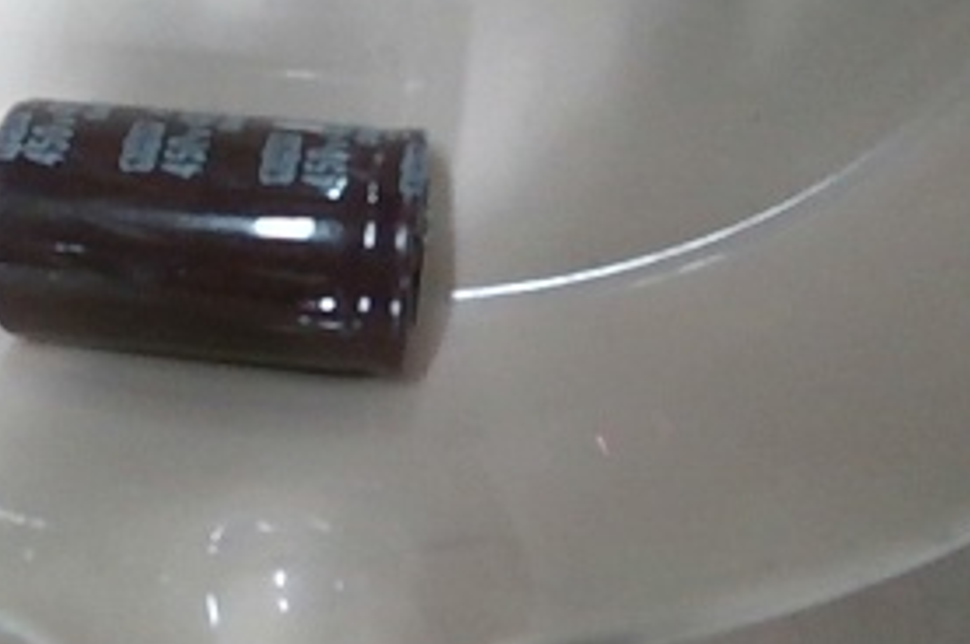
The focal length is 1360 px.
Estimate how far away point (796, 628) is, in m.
0.19
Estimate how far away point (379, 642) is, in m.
0.14
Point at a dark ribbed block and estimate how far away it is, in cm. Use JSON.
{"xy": [215, 229], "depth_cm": 16.2}
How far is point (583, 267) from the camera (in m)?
0.18
